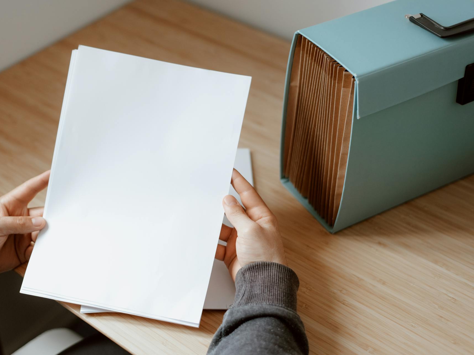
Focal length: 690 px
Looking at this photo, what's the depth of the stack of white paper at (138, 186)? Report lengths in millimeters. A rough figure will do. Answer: 816 mm
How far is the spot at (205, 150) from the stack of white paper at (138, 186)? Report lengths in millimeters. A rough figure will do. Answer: 90 mm
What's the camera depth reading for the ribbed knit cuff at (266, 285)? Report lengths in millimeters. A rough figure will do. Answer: 755 mm
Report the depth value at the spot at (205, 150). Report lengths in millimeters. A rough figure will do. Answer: 811 mm
